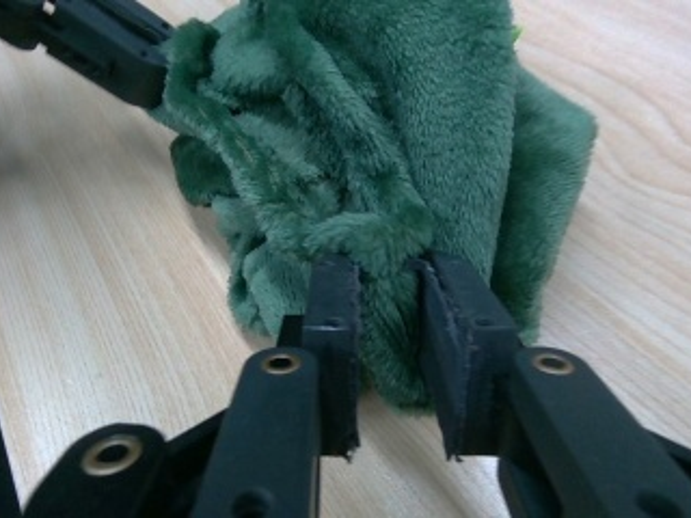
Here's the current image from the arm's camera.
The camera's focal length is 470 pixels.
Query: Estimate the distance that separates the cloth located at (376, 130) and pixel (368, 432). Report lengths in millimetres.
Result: 85
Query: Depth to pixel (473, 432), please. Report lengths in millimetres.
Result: 75
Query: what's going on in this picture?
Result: a black robot gripper has its jaws around part of a bunched-up, fuzzy green cloth on a light wood-grain surface, with another black device touching the cloth at the upper left.
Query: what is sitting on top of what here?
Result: a crumpled green cloth is on a pale wood-grain surface.
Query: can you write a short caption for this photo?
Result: black gripper jaws pinching a fluffy green cloth on a light wooden-looking surface.
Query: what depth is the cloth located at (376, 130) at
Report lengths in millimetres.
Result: 126
